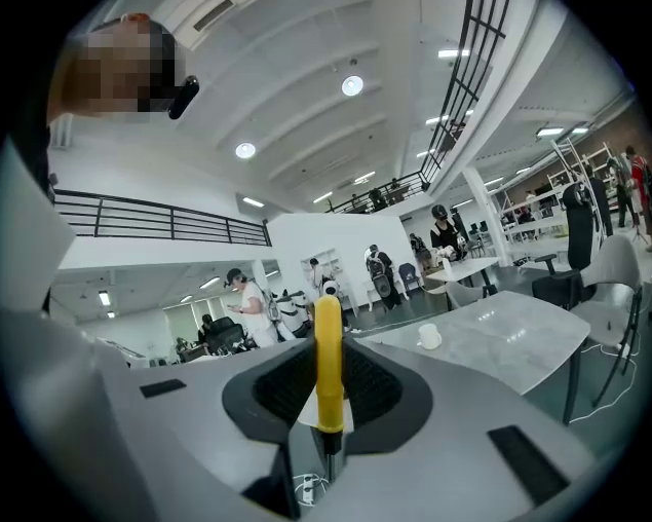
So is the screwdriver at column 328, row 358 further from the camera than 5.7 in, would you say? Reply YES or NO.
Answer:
NO.
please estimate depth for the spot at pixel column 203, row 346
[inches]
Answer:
96.8 in.
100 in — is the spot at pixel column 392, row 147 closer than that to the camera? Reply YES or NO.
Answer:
NO.
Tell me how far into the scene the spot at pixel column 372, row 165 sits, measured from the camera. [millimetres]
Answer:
7284 mm.
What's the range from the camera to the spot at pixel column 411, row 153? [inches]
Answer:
241.4 in.
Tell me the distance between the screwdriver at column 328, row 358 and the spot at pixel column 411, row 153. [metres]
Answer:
9.065 m.
